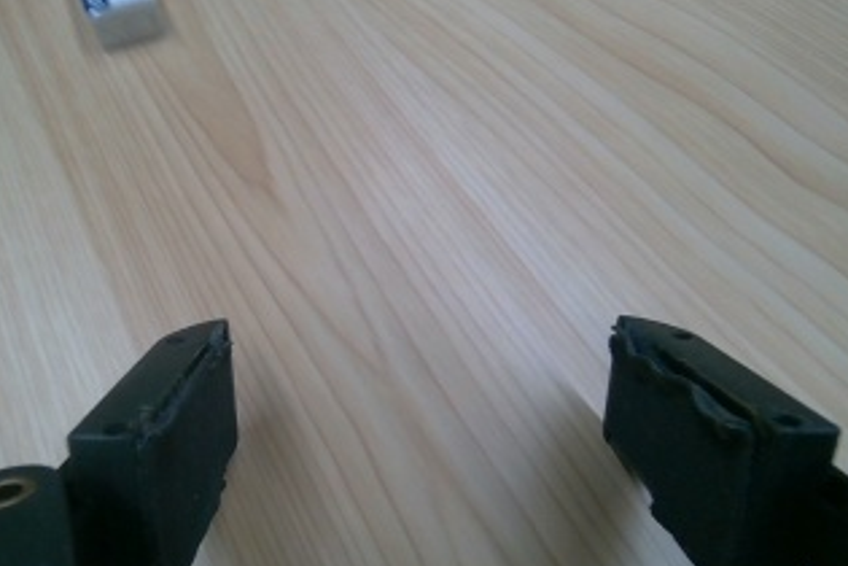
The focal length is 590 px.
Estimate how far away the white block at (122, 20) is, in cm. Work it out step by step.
Real size ~ 1.9 cm
Endpoints: (90, 20), (165, 20)
Size in the image = 165 - 90 = 75 px
Distance from the camera = focal length * real size / size in the image = 590 * 1.9 / 75 = 14.9 cm
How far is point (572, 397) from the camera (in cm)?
10.8
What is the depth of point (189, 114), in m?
0.143
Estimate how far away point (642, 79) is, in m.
0.150
